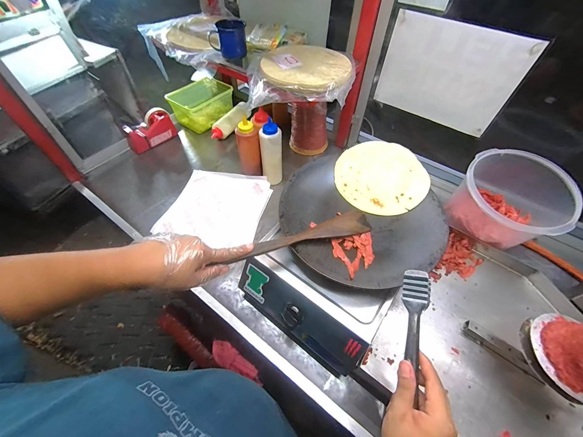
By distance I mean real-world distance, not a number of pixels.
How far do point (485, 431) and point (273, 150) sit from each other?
71.1 centimetres

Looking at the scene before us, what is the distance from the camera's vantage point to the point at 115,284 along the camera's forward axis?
0.330m

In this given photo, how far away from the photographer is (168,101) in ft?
3.008

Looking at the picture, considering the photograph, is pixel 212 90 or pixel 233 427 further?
pixel 212 90

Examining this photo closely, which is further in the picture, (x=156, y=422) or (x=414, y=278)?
(x=414, y=278)

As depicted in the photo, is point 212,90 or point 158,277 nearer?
point 158,277

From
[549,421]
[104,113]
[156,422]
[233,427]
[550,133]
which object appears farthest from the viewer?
[104,113]

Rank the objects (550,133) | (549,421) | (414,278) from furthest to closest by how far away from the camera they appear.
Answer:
(550,133) → (549,421) → (414,278)

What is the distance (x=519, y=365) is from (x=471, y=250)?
24.3 centimetres

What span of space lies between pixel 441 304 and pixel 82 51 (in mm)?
2392

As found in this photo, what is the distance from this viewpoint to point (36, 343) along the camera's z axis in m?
1.470

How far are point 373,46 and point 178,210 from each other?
2.276 ft

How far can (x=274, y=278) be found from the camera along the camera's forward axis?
1.700 feet

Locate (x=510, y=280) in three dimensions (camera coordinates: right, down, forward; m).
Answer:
(0.506, 0.142, 0.583)

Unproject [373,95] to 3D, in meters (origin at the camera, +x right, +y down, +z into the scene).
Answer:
(0.244, -0.364, 0.746)

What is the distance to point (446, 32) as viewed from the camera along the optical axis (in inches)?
21.66

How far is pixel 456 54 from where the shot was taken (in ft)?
1.839

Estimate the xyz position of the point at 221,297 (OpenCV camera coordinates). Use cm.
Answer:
(-16.2, 18.0, 57.8)

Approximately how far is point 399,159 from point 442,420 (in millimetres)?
502

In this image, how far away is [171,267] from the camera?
34.7 cm

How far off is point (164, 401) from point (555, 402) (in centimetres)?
62.2

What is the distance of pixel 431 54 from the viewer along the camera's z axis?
593 mm

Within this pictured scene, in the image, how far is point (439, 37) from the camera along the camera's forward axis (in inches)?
22.21
